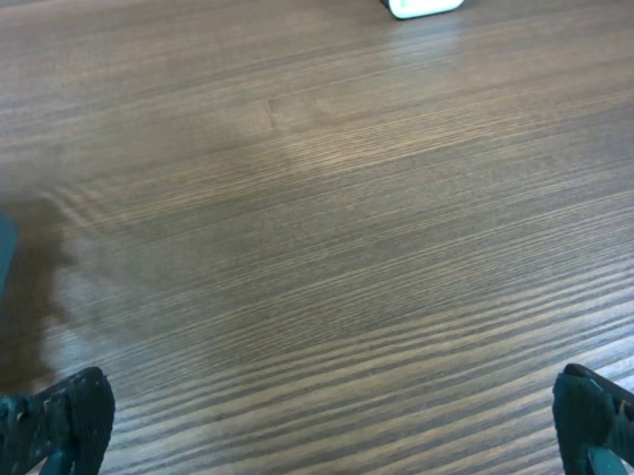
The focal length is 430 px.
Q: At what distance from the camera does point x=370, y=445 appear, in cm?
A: 19.5 cm
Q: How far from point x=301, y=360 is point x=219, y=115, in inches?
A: 8.7 in
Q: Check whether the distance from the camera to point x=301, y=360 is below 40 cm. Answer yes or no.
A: yes
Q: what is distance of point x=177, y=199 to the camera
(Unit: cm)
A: 29.8 cm
